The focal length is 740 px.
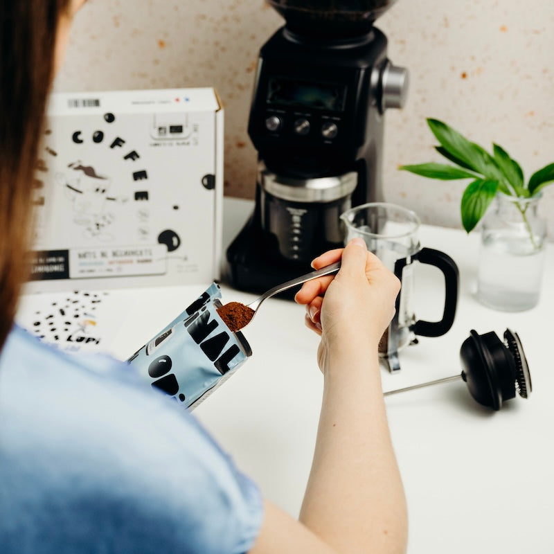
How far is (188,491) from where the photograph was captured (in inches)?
17.5

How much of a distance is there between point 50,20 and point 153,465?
0.26m

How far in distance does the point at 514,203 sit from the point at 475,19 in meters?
0.35

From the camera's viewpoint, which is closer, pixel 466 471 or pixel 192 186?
pixel 466 471

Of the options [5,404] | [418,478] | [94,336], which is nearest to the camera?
[5,404]

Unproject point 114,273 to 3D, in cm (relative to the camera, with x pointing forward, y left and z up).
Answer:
(113, 25, 0)

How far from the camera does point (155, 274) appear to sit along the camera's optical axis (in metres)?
1.14

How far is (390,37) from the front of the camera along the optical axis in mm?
1258

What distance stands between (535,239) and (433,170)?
0.18 meters

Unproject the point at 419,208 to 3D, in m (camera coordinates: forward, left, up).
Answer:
(1.39, -0.27, 0.13)

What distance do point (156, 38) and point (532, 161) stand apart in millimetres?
709

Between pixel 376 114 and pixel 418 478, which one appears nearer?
pixel 418 478

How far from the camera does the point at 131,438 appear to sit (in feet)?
1.44

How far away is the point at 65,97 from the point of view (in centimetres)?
105

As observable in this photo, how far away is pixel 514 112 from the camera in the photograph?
125cm

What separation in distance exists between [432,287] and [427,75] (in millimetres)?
372

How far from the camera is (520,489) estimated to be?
79cm

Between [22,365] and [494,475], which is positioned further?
[494,475]

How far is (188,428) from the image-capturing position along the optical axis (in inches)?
18.2

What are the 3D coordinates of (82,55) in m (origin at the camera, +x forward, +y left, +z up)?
(1.42, 0.37, 0.42)

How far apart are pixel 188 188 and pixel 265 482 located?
463mm

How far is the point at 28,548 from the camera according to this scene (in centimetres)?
44

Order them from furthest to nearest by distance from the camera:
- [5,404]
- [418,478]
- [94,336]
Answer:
[94,336] → [418,478] → [5,404]
